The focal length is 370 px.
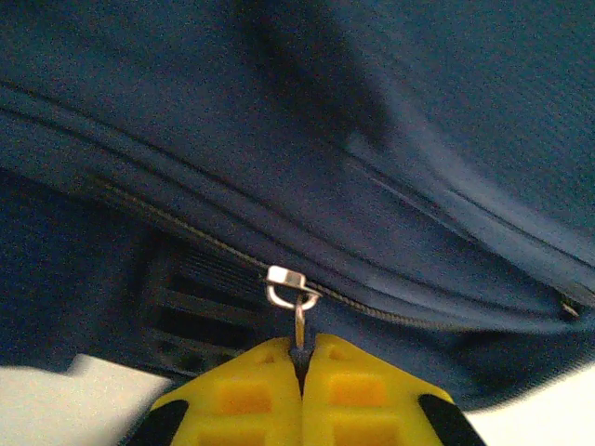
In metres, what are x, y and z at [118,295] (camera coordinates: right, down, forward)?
(-0.049, 0.020, 0.100)

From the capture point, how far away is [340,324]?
4.78 inches

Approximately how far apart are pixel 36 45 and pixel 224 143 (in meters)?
0.046

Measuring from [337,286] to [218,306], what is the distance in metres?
0.034

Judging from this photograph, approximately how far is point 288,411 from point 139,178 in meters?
0.062

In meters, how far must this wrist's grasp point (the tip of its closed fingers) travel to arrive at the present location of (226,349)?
0.027

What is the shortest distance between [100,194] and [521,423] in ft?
0.747

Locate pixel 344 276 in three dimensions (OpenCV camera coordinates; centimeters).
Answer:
(1.3, 1.5, 10.2)

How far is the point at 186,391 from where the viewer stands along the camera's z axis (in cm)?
6.6

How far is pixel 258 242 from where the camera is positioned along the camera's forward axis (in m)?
0.096

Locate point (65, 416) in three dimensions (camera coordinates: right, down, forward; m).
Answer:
(-0.083, 0.070, 0.129)

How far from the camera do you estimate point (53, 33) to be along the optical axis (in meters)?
0.082

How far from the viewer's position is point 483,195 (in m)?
0.094

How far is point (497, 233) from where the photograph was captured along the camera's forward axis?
99mm

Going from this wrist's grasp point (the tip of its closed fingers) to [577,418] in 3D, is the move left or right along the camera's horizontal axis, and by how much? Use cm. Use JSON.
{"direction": "right", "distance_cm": 15.6}

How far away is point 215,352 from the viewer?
0.349 ft

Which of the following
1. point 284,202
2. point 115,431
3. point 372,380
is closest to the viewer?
point 372,380

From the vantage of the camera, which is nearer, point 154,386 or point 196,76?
point 196,76

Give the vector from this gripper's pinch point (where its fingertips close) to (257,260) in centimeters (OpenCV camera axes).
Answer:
(-1.2, -2.4, 0.2)

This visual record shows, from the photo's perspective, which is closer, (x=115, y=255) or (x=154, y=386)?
(x=115, y=255)

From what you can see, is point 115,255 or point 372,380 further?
point 115,255

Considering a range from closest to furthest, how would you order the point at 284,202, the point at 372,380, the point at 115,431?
1. the point at 372,380
2. the point at 284,202
3. the point at 115,431

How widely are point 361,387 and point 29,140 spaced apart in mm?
91

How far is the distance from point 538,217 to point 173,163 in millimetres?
95

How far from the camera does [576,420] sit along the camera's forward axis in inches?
8.05

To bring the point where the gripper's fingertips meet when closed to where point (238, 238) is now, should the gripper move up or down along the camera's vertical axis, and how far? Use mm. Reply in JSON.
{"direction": "up", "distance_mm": 30}

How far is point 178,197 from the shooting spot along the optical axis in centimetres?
9.1
